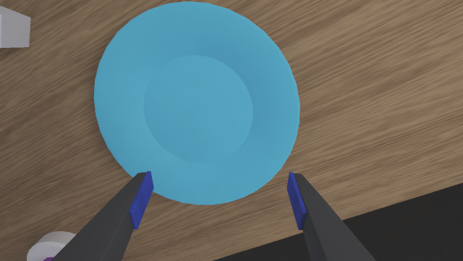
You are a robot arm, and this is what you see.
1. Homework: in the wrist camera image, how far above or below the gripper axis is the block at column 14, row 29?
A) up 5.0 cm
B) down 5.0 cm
A) up 5.0 cm
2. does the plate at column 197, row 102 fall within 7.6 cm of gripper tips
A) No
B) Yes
A) No
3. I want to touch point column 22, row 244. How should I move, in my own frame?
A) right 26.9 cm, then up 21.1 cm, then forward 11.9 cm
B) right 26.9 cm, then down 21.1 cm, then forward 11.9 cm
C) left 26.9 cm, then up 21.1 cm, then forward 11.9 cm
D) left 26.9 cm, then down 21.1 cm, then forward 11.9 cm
D) left 26.9 cm, then down 21.1 cm, then forward 11.9 cm
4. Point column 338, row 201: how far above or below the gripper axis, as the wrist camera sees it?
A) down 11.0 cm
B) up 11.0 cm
A) down 11.0 cm
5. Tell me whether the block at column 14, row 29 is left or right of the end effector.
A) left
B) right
A) left
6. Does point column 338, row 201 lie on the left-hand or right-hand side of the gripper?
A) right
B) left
A) right
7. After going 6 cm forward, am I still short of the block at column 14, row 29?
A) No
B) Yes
B) Yes
